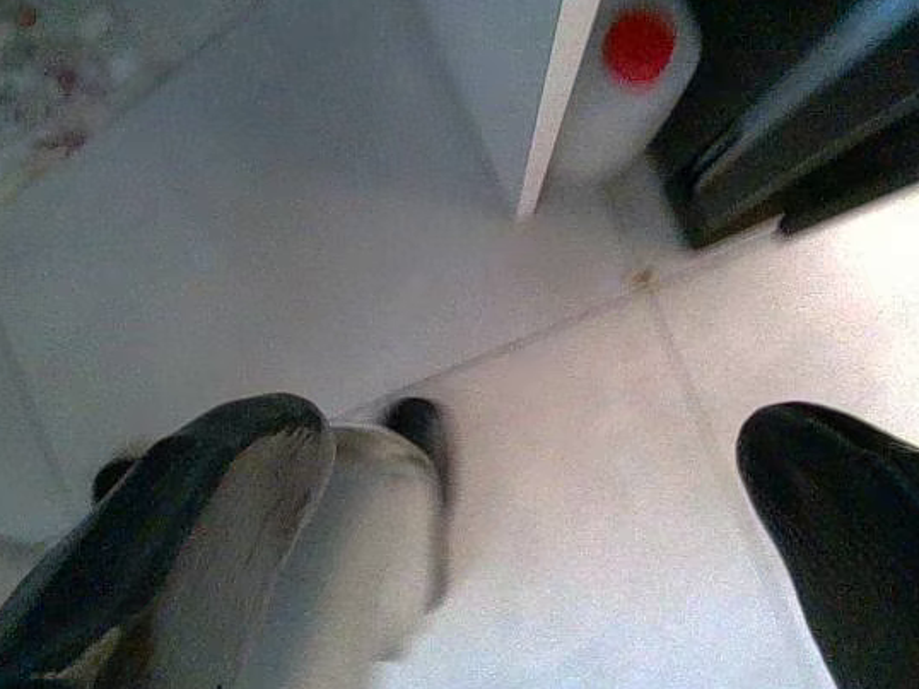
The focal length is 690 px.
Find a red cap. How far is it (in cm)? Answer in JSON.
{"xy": [634, 52], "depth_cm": 39.5}
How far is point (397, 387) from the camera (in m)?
0.636
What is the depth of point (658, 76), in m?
0.406
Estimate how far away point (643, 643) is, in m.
0.631
